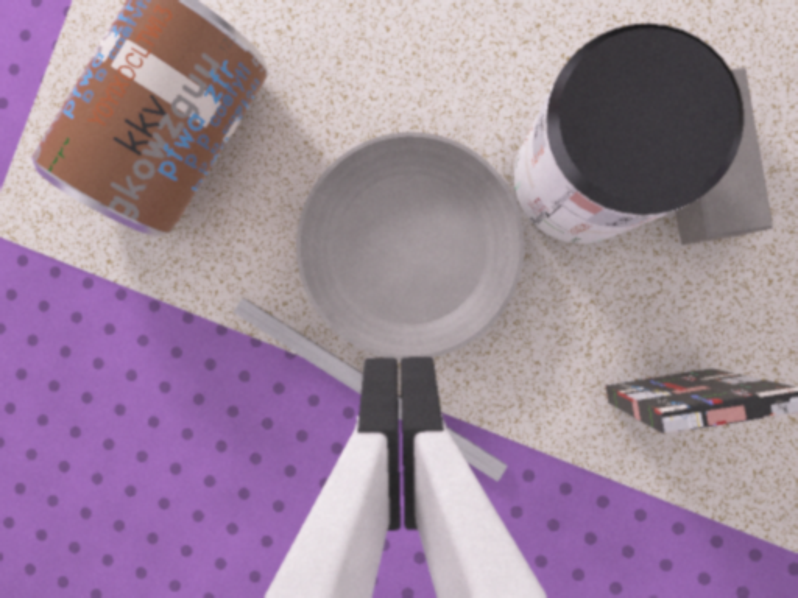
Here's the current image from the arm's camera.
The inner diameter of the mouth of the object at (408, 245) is 11.7 centimetres.
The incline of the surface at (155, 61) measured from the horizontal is 12°.
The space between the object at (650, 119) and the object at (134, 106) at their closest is 13.9 centimetres.
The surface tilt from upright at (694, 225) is 0°.
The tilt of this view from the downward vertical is 4°.
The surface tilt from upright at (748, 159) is 90°.
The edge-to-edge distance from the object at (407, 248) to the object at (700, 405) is 7.1 centimetres.
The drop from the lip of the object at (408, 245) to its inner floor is 1.9 centimetres.
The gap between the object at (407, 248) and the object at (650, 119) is 0.5 centimetres.
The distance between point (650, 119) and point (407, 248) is 14.9 centimetres.
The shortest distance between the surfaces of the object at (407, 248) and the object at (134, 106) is 5.2 centimetres.
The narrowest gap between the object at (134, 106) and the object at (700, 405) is 24.2 centimetres.
